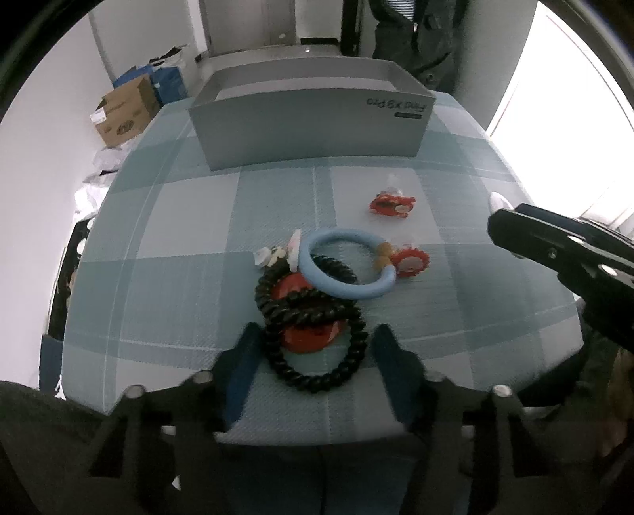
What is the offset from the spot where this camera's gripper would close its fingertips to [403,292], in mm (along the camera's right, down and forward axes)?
(50, -22, 3)

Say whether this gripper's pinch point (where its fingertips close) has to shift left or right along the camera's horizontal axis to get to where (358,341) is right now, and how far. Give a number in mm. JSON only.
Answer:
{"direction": "right", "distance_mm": 20}

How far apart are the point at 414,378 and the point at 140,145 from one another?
12.92 inches

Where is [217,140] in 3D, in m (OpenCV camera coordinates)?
(-0.073, -0.097, 0.152)

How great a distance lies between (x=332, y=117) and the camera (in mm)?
150

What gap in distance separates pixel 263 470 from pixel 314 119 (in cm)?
21.7

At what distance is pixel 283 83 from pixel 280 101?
0.316ft

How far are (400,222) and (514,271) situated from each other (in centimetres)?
10.0

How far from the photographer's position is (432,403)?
6.6 cm

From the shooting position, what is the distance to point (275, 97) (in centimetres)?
13.0

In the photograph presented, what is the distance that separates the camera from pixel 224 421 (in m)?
0.064

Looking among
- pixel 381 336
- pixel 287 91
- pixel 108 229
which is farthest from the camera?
pixel 108 229

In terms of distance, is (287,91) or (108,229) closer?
(287,91)

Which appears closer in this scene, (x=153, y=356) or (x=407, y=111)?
(x=153, y=356)

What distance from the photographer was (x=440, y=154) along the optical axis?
0.630 feet

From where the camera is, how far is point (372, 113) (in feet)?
0.484

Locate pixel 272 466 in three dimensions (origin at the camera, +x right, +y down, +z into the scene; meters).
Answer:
(-0.022, 0.098, 0.091)

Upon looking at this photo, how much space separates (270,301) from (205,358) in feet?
0.169

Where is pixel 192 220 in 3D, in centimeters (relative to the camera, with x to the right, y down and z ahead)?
(-8.8, -3.5, 15.5)

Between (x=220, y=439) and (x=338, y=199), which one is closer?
(x=220, y=439)

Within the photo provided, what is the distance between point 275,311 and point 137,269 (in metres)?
0.114

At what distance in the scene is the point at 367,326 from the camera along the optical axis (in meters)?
0.125

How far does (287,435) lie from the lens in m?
0.100

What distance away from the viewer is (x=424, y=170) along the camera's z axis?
0.180m

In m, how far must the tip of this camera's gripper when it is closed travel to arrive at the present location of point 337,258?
0.045

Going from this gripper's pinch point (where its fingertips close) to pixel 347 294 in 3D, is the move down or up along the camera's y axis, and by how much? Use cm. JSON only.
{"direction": "up", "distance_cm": 2.5}

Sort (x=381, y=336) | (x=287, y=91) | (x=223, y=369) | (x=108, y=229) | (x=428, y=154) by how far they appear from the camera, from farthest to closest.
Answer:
(x=428, y=154) → (x=108, y=229) → (x=287, y=91) → (x=381, y=336) → (x=223, y=369)
